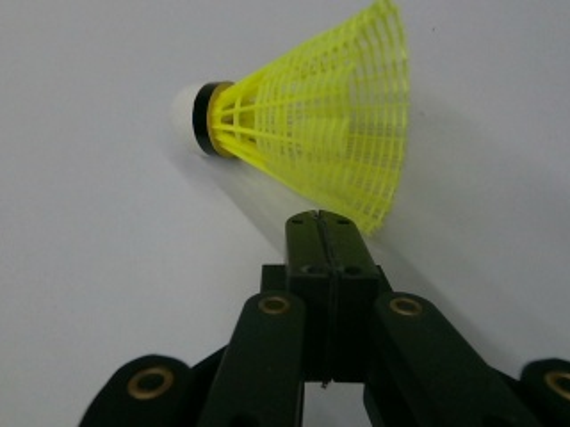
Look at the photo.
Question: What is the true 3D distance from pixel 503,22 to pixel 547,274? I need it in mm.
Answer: 105 mm

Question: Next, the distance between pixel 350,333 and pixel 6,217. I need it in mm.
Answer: 143 mm

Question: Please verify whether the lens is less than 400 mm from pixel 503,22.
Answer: Yep

